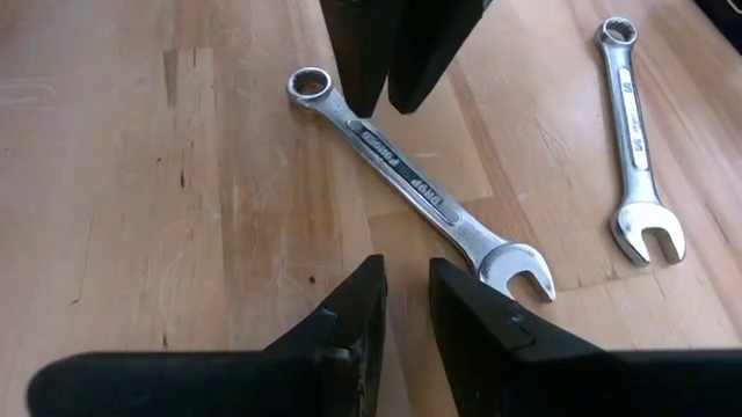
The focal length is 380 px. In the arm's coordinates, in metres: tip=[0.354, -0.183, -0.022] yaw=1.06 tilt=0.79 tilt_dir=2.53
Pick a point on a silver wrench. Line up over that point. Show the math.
Silver wrench: pixel (412, 187)
Spot straight below the gripper: (408, 276)
Error right in the picture ≈ 0.000 m
Error up in the picture ≈ 0.026 m
Picture right, in the arm's axes = (cos(yaw), sin(yaw)) = (cos(1.06), sin(1.06)) = (0.489, 0.872)
Picture up, in the arm's axes = (-sin(yaw), cos(yaw)) = (-0.872, 0.489)
Move = error right × picture right + error up × picture up = 0.000 × (0.489, 0.872) + 0.026 × (-0.872, 0.489) = (-0.023, 0.013) m
Goal = tip + move = (0.354, -0.183) + (-0.023, 0.013) = (0.331, -0.170) m
Length of the move = √((-0.023)² + 0.013²) = 0.026 m
Already lined up (within 0.02 m)? 0.026 ≥ 0.02, so no
